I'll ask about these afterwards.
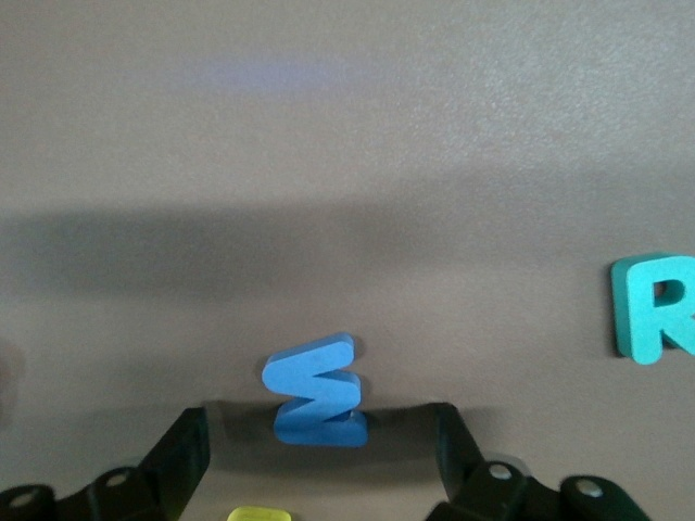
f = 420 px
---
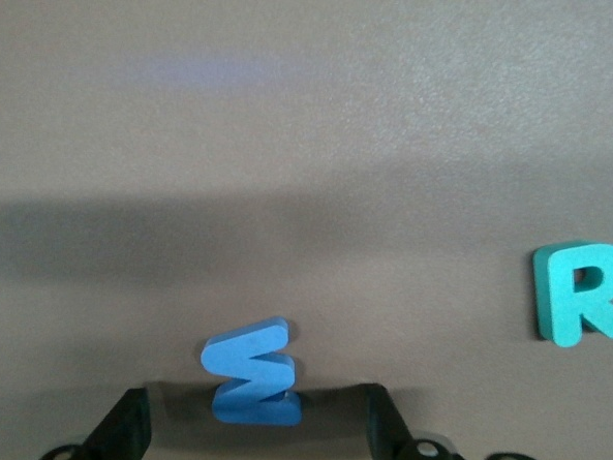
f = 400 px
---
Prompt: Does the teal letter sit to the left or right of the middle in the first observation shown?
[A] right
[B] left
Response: A

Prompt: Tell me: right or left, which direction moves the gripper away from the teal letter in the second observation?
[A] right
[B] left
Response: B

